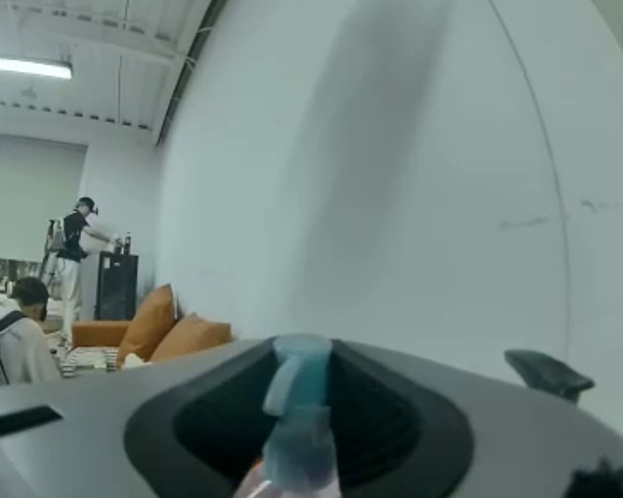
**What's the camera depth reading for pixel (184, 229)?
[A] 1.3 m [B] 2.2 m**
A

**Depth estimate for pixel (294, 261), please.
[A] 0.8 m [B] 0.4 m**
B

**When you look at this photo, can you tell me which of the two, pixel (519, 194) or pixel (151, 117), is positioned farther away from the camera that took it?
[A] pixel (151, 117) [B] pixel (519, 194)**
A

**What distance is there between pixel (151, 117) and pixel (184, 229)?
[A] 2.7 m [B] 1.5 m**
A

